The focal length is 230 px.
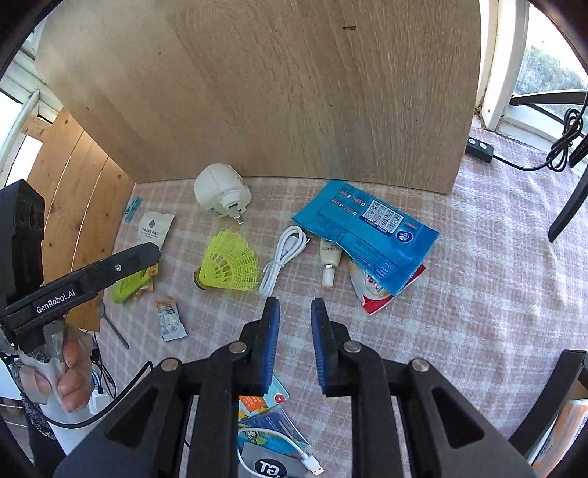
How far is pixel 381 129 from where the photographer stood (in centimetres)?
15.5

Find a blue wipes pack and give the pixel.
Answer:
(364, 226)

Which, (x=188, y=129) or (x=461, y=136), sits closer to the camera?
(x=461, y=136)

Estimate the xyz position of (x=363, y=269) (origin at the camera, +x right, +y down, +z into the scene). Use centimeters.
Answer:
(5.6, 2.0, 17.9)

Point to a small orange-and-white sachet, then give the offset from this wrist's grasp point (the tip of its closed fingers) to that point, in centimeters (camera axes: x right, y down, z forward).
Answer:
[169,320], offset (-17.1, 6.5, 13.0)

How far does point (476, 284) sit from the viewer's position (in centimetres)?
15.7

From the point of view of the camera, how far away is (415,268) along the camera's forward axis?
0.532 feet

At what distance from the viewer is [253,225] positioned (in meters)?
0.257

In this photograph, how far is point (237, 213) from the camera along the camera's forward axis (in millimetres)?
257

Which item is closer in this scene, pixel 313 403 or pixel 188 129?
pixel 313 403

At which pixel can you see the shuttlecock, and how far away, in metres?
(230, 267), 0.221 metres

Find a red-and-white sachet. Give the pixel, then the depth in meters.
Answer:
(377, 292), 0.189 meters

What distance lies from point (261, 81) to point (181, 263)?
9.70 inches

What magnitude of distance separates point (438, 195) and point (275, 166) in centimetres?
17.9

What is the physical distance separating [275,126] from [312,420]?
0.941 ft

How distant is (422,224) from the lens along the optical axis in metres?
0.175

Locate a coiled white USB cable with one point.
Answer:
(281, 259)

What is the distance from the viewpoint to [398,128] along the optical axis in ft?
0.484

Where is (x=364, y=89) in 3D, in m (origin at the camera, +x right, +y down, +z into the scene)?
(0.049, -0.111, 0.128)

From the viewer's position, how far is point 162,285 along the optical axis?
29.0cm

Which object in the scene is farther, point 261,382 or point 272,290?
point 272,290

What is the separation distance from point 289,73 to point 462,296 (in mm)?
235

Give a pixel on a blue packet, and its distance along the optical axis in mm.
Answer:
(270, 424), 182 mm
